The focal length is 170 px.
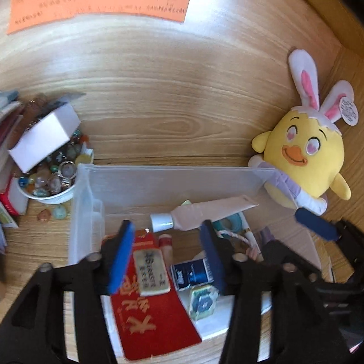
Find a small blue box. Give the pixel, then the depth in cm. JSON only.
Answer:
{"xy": [193, 273], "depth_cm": 14.9}

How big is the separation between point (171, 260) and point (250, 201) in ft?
0.447

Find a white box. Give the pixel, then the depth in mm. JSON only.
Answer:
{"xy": [47, 140], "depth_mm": 123}

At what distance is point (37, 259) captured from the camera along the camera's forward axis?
0.132 m

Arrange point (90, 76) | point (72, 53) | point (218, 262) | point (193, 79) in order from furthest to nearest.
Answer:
point (193, 79) → point (90, 76) → point (72, 53) → point (218, 262)

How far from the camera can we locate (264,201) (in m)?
0.277

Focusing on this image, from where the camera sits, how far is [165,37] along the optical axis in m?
0.142

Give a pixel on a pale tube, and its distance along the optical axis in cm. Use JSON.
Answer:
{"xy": [210, 212], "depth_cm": 21.1}

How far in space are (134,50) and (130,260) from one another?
0.215m

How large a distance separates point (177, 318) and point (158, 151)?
0.772 feet

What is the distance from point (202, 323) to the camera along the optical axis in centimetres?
13.8

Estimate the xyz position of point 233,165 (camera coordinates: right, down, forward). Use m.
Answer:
(0.102, -0.034, 0.330)

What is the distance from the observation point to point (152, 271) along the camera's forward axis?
122 millimetres

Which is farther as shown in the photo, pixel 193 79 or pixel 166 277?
pixel 193 79

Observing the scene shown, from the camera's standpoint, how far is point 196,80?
19.8 cm

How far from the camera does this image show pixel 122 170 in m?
0.155

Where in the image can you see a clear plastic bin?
(167, 179)

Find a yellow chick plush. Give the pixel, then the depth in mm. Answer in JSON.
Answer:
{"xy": [305, 151], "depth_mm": 209}

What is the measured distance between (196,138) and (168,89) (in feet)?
0.335

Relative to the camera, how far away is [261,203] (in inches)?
10.72

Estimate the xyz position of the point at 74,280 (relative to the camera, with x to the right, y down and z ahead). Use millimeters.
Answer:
(-47, 45, 57)

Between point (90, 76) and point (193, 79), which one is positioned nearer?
point (90, 76)

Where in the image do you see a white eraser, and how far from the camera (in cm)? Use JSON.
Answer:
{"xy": [151, 271], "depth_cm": 12.2}
